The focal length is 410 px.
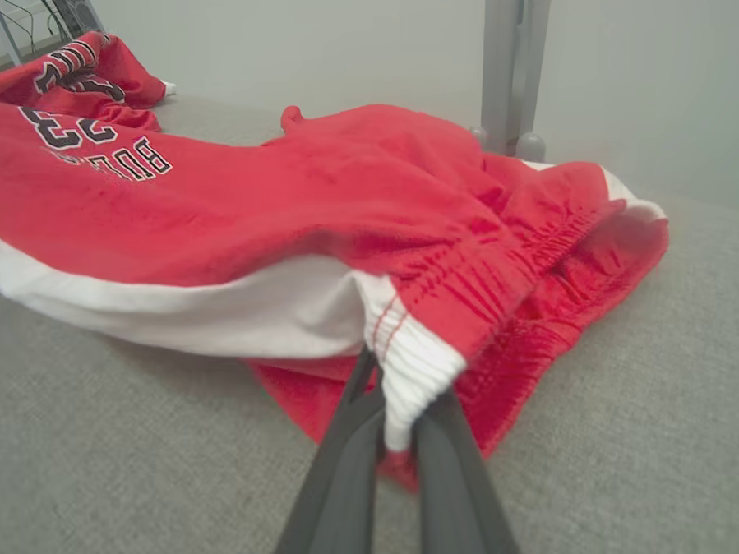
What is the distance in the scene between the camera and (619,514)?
0.114 meters

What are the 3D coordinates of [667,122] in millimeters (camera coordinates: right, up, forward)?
(322, 167, 412)

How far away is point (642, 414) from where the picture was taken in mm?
134

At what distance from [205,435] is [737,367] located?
19.8 centimetres

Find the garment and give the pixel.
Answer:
(394, 165)

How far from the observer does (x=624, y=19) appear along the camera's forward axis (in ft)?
1.244

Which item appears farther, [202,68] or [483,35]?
[202,68]

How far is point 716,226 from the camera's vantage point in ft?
0.670

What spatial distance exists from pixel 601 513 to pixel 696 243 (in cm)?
15.3

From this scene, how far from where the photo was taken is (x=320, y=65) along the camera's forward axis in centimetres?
65.6

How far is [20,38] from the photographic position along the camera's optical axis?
1.343m

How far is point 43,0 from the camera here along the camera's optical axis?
1.191 meters

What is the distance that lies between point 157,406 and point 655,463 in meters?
0.175

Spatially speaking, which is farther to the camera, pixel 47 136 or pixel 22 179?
pixel 47 136

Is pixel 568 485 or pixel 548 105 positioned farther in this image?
pixel 548 105

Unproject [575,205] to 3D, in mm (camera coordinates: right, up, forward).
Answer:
(90, 31, 173)

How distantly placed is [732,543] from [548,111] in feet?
1.616

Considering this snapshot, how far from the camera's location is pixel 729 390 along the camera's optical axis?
13.7 centimetres
